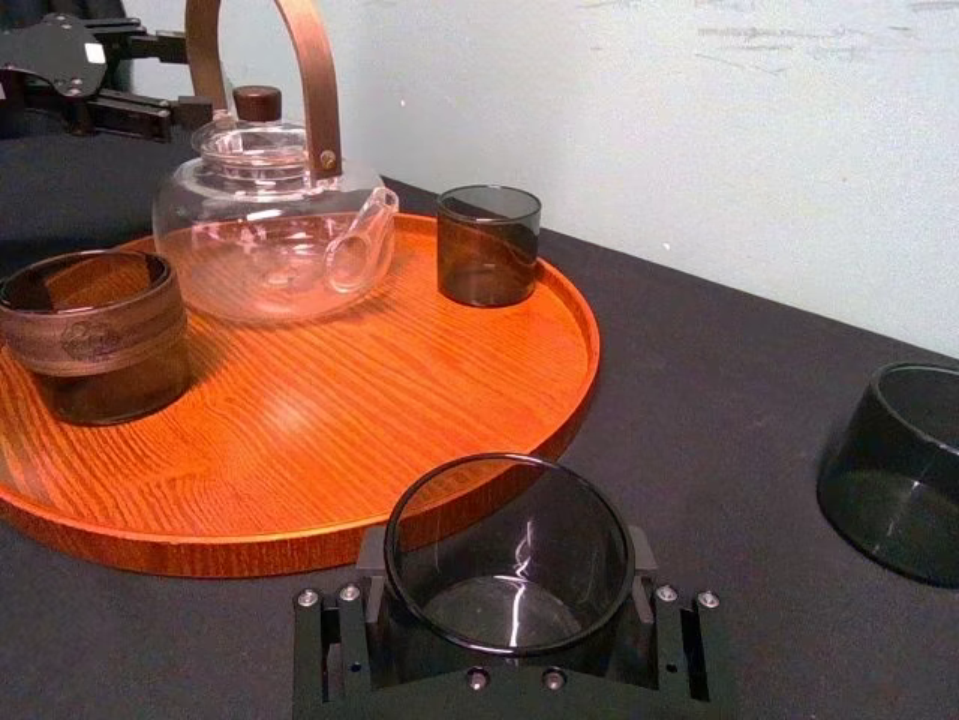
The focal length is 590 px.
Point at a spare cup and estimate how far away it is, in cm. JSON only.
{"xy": [896, 465], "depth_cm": 21.2}
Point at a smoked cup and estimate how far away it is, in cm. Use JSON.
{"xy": [489, 245], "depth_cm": 35.8}
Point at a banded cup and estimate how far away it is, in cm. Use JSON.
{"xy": [92, 333], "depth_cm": 23.7}
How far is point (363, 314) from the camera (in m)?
0.367
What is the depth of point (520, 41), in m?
0.482
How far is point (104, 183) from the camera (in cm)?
57.3
